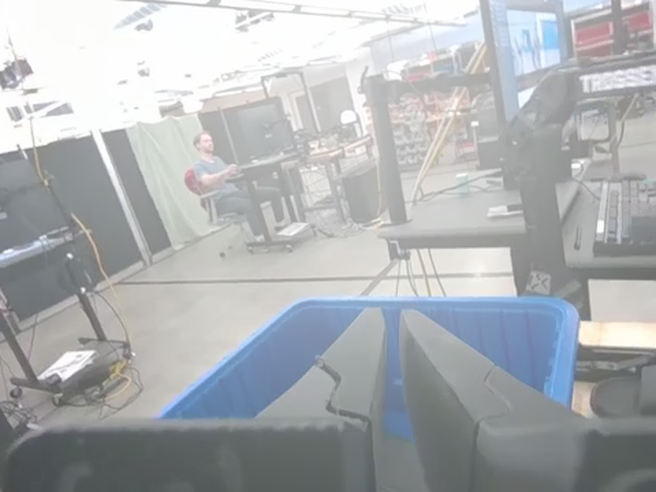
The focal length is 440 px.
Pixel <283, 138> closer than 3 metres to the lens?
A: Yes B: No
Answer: B
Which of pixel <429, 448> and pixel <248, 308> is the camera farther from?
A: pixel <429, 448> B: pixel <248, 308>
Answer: B
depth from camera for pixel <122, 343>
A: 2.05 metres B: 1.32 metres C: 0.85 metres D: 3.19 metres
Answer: D
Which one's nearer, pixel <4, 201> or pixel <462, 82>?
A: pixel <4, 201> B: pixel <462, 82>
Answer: B
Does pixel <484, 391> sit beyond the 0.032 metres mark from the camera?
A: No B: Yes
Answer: B
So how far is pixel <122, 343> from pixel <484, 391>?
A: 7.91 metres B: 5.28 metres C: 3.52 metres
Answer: C
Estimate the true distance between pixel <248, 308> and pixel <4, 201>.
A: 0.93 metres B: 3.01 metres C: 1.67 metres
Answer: C
